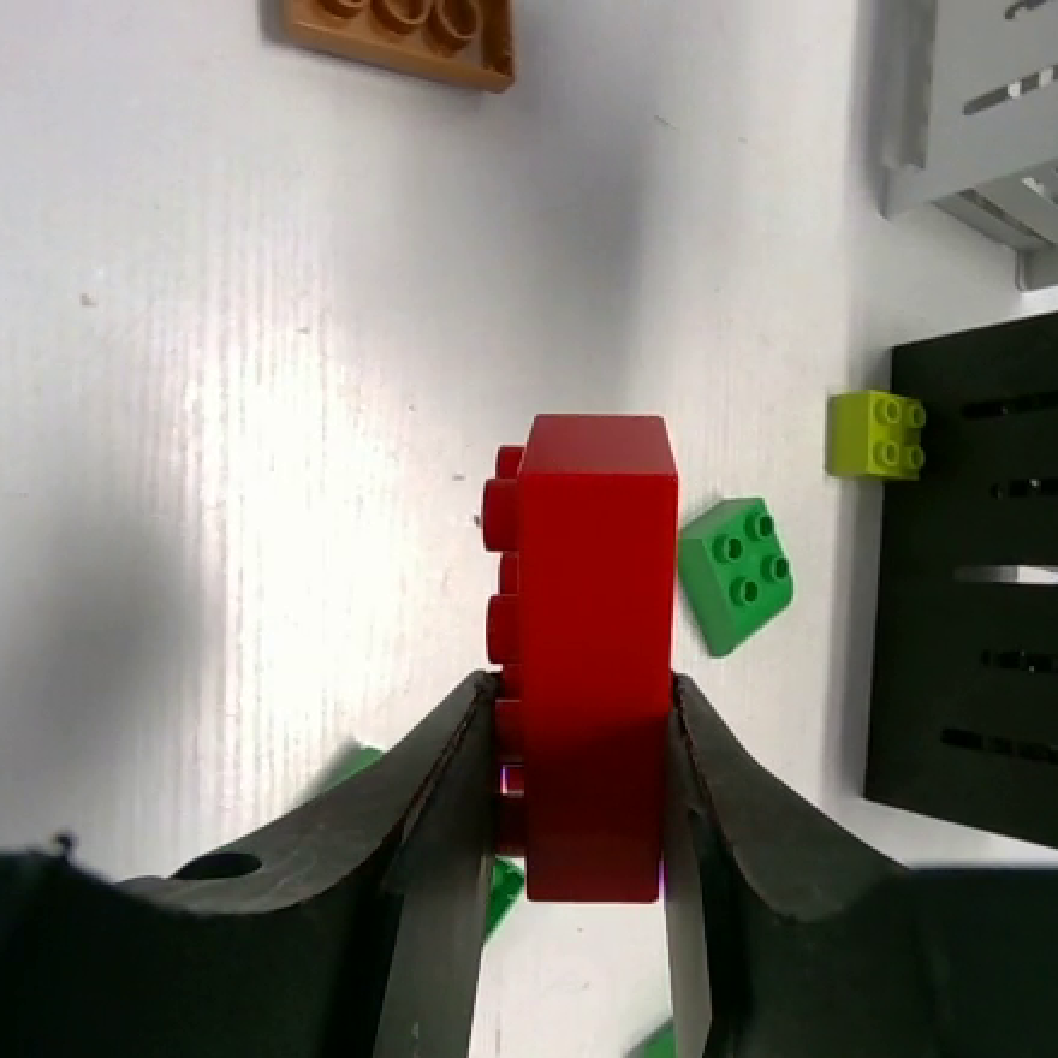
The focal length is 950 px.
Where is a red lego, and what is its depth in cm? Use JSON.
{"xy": [580, 506], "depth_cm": 11.1}
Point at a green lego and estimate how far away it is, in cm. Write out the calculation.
Pixel: (734, 571)
Edges: (712, 510), (754, 630)
Size in the image = sqrt((754 - 712)^2 + (630 - 510)^2) = 127 px
Real size: about 4.4 cm
Distance from the camera = focal length * real size / size in the image = 950 * 4.4 / 127 = 32.9 cm
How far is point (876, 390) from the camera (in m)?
0.385
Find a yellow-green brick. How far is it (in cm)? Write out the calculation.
Pixel: (874, 426)
Edges: (831, 433), (920, 436)
Size in the image = sqrt((920 - 831)^2 + (436 - 433)^2) = 89 px
Real size: about 3.6 cm
Distance from the camera = focal length * real size / size in the image = 950 * 3.6 / 89 = 38.4 cm
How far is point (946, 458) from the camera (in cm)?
36.5
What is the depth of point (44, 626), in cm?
21.4
